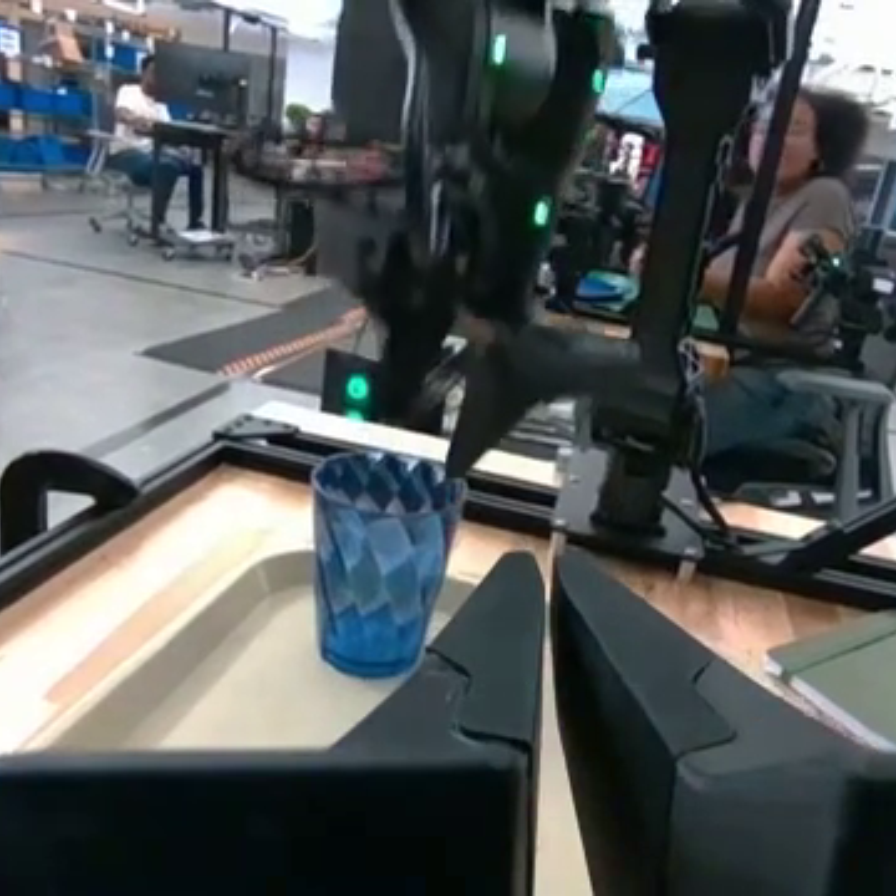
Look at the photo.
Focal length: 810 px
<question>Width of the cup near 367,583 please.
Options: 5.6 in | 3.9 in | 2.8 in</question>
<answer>2.8 in</answer>
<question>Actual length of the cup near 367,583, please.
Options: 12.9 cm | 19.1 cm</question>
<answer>12.9 cm</answer>
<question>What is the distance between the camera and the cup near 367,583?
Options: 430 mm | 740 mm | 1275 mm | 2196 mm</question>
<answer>430 mm</answer>
